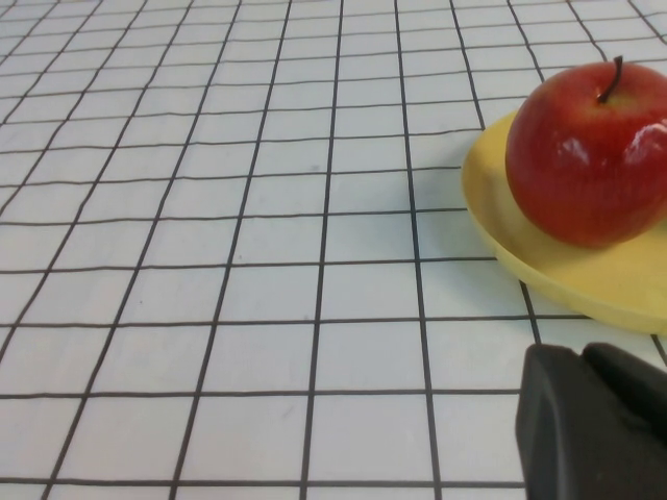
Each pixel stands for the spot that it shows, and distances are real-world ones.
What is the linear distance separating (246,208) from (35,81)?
0.27 meters

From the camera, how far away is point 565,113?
0.888 feet

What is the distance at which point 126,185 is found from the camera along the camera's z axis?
39.2 centimetres

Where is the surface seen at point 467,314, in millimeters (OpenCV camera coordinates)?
(63, 25, 287)

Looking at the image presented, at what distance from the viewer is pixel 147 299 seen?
0.32 metres

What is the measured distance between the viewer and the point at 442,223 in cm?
33.6

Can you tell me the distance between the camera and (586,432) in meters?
0.08

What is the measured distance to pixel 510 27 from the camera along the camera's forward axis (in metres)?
0.51

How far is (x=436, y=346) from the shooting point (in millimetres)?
275

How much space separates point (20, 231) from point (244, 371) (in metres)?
0.18

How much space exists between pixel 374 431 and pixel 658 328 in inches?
4.86

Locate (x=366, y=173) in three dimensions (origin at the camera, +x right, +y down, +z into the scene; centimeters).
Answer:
(2.2, -5.1, 37.7)

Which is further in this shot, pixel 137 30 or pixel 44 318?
pixel 137 30

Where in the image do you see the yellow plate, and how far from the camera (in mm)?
[542, 273], 297 mm

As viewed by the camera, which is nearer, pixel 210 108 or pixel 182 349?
pixel 182 349

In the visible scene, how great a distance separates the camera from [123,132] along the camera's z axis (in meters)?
0.44

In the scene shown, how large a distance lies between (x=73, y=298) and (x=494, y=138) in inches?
9.65

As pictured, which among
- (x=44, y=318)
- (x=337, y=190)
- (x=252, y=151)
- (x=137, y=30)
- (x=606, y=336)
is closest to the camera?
(x=606, y=336)
